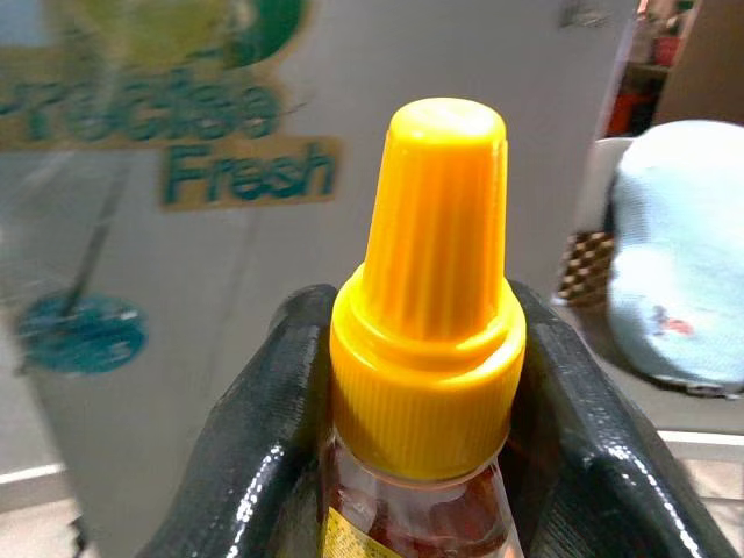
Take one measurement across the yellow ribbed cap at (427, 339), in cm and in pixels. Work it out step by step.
True span ≈ 5.3 cm
Edge pixels: (427, 99), (427, 479)
Apparent span = 479 − 99 = 380 px
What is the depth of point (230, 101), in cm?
26.1
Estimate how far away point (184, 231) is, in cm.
28.8
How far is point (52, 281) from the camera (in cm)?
27.8
